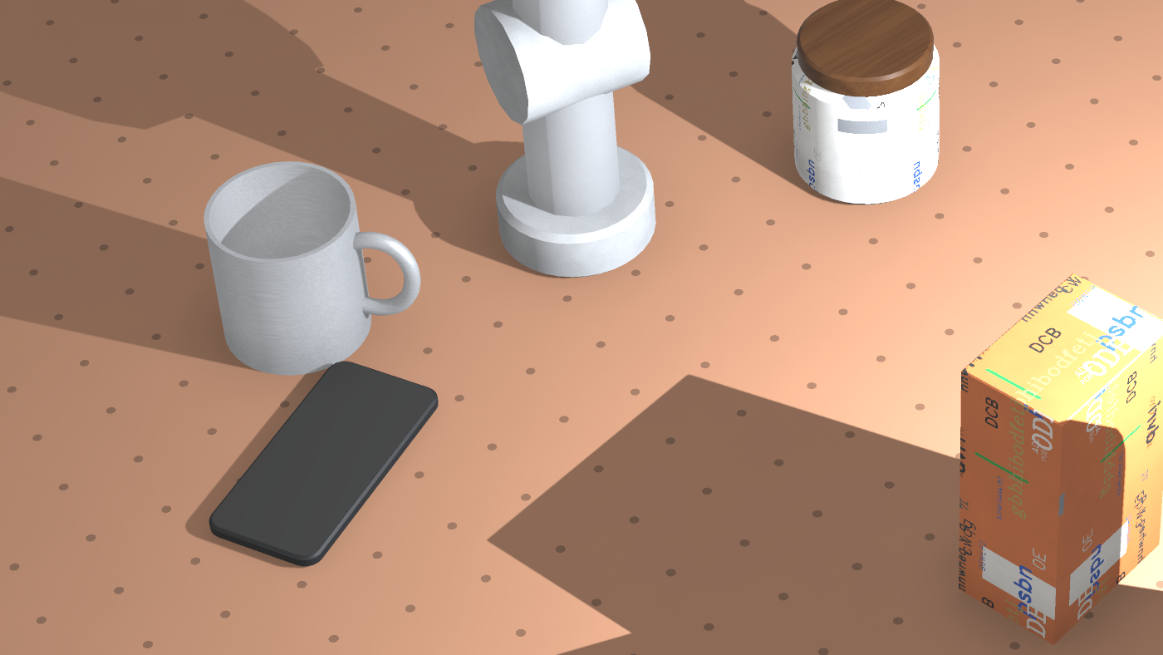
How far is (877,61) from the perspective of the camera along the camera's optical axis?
2.155 meters

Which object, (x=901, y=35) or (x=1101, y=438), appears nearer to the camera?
(x=1101, y=438)

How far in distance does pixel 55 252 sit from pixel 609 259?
0.349 metres

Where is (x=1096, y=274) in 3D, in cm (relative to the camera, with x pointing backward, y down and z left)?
(-215.6, -3.2, -30.9)

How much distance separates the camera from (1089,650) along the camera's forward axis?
1940 millimetres

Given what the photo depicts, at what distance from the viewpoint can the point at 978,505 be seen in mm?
1920

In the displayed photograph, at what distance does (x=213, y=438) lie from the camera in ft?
6.897

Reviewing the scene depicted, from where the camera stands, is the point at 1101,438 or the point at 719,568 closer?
the point at 1101,438

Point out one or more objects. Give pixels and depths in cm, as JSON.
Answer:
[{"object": "phone", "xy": [323, 463], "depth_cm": 207.0}, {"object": "mug", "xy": [304, 290], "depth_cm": 209.3}]

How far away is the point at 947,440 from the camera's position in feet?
6.765

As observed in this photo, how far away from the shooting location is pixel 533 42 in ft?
6.800

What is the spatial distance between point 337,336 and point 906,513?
35.9 centimetres

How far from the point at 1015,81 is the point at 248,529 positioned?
597 millimetres

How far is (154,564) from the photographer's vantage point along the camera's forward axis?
203.1 cm

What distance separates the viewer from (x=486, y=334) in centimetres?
215.2

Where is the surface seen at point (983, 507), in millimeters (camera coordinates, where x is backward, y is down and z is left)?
(-1918, 96, -214)

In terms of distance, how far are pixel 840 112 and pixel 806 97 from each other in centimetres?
2.6
